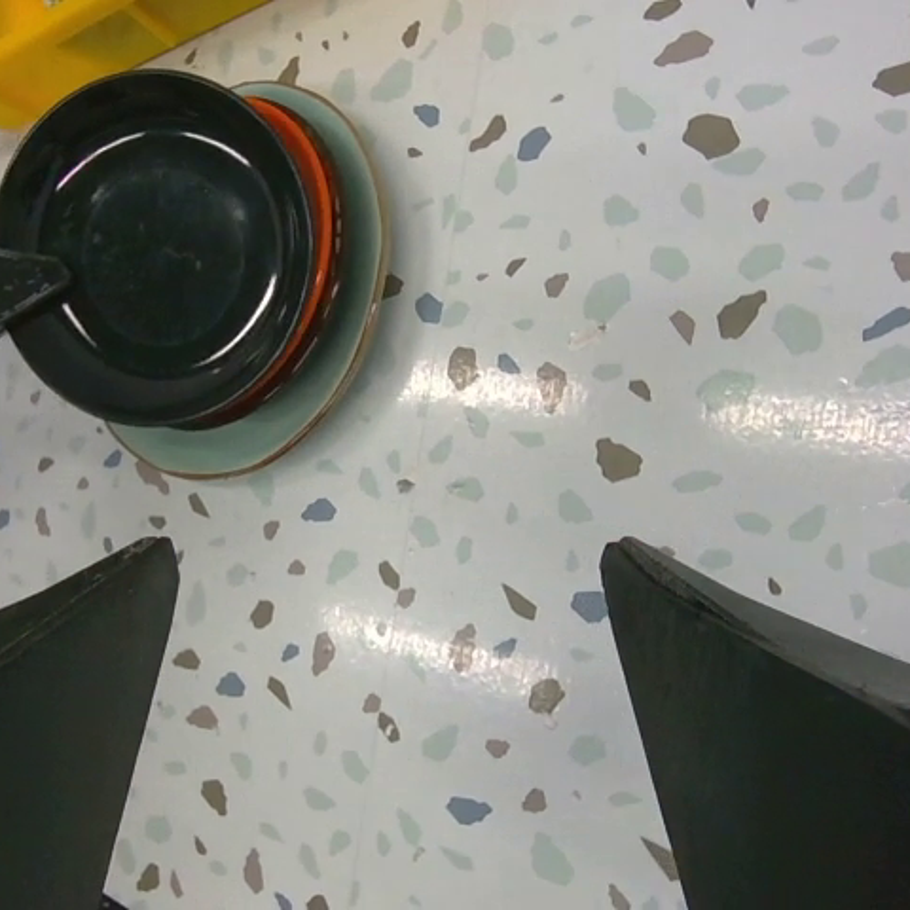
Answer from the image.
* **the dark plate located at (x=152, y=181) distance from fingertips (inches):** 10.1
